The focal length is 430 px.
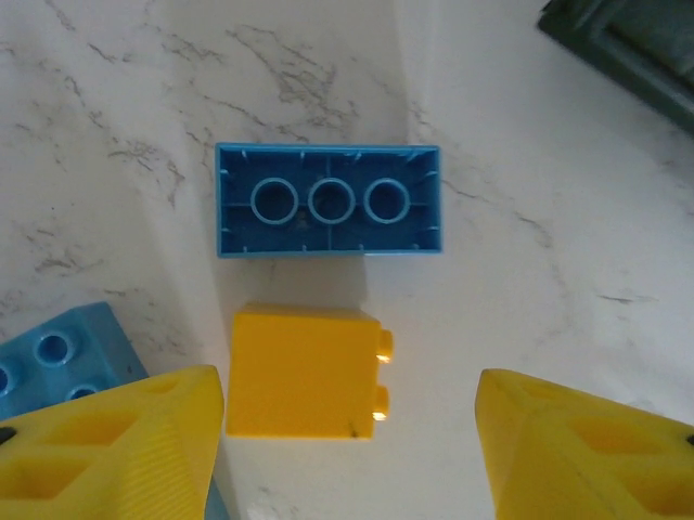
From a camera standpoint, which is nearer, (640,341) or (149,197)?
(149,197)

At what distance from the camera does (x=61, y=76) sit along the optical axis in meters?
0.132

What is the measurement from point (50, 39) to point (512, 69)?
0.154 meters

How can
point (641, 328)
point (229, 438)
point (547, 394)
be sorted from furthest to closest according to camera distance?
1. point (641, 328)
2. point (229, 438)
3. point (547, 394)

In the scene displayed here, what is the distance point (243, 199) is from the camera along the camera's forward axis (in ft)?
0.412

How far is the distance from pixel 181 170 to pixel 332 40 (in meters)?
0.067

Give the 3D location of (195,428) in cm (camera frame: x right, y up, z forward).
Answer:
(-2.9, -3.3, 8.2)

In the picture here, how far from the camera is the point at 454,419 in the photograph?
0.484 ft

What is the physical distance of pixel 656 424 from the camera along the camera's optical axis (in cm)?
6.7

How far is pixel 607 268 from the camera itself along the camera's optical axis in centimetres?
15.6

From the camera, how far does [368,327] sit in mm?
112

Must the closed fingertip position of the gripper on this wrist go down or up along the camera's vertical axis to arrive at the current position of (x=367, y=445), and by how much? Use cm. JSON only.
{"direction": "down", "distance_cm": 3.4}

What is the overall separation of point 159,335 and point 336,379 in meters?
0.062

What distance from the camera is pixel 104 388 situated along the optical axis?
11.2 centimetres

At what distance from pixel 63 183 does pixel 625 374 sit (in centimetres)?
20.5

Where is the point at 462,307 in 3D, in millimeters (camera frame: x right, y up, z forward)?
(41, -17, 148)

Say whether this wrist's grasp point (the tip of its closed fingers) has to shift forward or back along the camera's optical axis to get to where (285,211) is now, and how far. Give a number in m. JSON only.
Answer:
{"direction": "forward", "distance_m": 0.031}

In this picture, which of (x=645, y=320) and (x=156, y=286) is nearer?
(x=156, y=286)

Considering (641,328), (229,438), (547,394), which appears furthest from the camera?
(641,328)

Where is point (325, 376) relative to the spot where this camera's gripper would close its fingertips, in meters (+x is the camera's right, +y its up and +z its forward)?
(-0.006, -0.001, 0.015)

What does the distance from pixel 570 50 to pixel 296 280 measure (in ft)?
0.366

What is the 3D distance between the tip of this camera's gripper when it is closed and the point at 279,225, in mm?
51

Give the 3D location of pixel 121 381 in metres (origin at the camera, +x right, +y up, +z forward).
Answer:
(-0.062, -0.034, 0.116)

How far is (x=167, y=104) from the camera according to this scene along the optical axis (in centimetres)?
13.6

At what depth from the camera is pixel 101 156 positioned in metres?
0.133

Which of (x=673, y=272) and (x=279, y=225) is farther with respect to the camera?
(x=673, y=272)

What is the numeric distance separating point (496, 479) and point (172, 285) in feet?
0.348
